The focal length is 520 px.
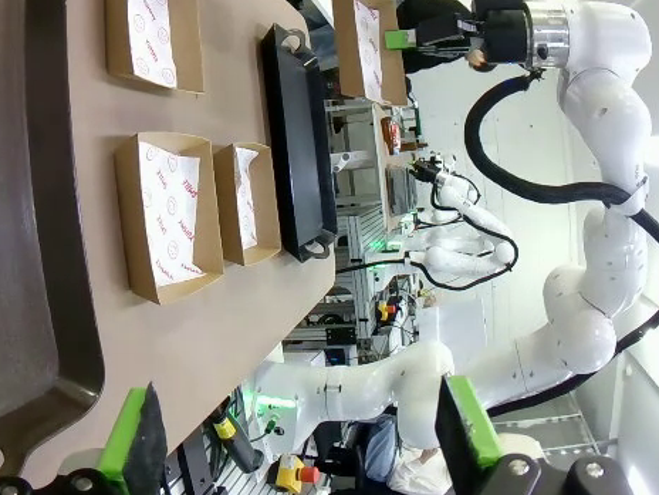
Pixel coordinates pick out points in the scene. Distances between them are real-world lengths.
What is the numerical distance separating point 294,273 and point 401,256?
194.9 centimetres

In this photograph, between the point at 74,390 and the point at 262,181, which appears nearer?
the point at 74,390

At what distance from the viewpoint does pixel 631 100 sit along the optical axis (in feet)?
1.72

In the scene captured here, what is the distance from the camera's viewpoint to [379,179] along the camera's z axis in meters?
2.66

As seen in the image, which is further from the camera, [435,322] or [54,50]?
[435,322]

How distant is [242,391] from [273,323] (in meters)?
0.28

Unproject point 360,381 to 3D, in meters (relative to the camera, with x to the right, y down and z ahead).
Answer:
(0.062, 0.265, 0.994)

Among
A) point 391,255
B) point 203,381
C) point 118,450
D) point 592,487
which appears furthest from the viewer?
point 391,255

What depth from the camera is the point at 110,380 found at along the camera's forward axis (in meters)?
0.37

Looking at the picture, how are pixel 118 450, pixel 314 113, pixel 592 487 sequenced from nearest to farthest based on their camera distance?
pixel 592 487, pixel 118 450, pixel 314 113

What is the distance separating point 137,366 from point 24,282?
0.15 m

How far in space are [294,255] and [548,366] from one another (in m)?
0.46

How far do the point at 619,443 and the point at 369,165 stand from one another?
336.4cm

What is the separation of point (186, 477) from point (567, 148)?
15.811ft

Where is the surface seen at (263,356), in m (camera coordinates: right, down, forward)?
(-0.088, 0.148, 0.686)

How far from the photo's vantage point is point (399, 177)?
2.96m

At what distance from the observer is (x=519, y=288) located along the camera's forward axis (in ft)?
14.80

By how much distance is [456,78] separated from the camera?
4.65 m

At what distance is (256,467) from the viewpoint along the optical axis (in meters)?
0.89

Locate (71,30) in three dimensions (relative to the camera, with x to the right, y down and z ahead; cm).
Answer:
(-20.1, -17.0, 34.4)

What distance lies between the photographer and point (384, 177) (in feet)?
8.78

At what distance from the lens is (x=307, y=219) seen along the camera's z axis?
92.0 centimetres

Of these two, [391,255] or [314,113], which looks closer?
[314,113]
